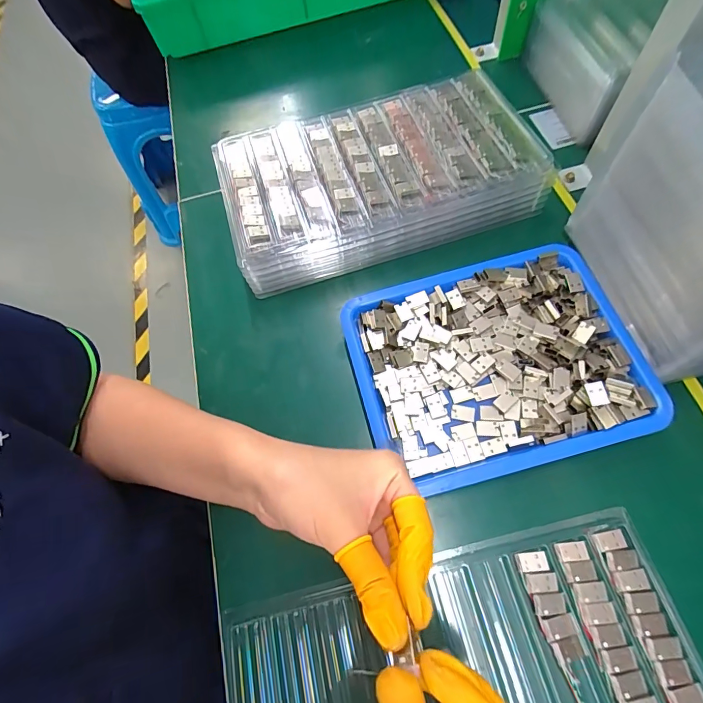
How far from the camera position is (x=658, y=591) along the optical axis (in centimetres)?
26.2

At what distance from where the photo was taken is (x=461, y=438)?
0.31 meters

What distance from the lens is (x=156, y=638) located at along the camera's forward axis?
25.0 centimetres

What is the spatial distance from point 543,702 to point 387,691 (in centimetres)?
14.8

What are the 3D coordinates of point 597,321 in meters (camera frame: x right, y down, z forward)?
(0.197, -0.024, 0.322)

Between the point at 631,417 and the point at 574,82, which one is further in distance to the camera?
the point at 574,82

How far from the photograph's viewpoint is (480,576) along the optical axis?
0.28 meters

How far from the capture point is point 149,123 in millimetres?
1100

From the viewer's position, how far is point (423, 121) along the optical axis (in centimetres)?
39.5

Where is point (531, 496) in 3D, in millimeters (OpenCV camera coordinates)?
(135, 108, 301)

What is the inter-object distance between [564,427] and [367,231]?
0.23 m

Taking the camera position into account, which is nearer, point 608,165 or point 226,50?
point 608,165

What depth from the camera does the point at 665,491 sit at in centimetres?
29.1

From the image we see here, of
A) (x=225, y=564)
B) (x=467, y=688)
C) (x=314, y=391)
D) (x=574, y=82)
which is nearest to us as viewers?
(x=467, y=688)

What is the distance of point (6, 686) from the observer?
16.2 centimetres

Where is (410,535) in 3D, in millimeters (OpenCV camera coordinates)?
(30, 94, 204)

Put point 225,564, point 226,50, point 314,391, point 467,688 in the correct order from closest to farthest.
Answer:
point 467,688 < point 225,564 < point 314,391 < point 226,50

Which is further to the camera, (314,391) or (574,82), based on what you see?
(574,82)

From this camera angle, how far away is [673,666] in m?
0.24

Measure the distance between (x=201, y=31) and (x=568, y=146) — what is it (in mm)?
524

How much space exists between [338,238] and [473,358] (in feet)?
0.51

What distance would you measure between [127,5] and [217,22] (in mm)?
359

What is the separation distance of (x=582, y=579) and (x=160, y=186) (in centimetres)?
177.2
